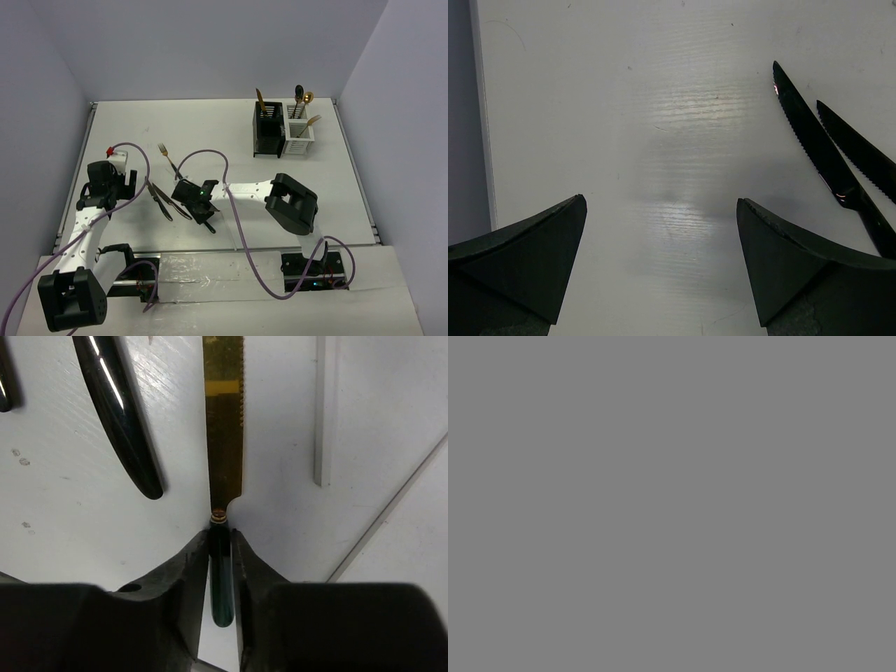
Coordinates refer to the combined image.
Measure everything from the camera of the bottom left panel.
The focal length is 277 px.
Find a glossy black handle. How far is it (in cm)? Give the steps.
Position in the image: (118, 413)
Edges: (101, 422), (136, 410)
Apparent span = sqrt((136 - 101)^2 + (422 - 410)^2) = 37 px
Physical span: about 1.5 cm
Distance from the camera = focal length * physical span / apparent span = 277 * 1.5 / 37 = 11.2 cm
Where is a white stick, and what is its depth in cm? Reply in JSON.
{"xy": [325, 406], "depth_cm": 11.4}
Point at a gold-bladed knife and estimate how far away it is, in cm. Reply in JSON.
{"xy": [225, 420], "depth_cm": 11.7}
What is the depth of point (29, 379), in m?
0.109
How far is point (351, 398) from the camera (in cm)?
11.2
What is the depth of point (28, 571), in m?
0.164
